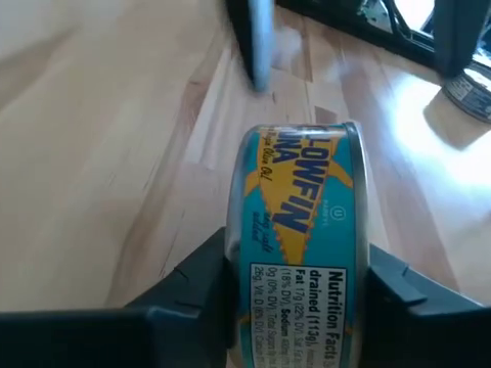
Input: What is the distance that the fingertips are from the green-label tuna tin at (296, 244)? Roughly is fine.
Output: About 3 cm
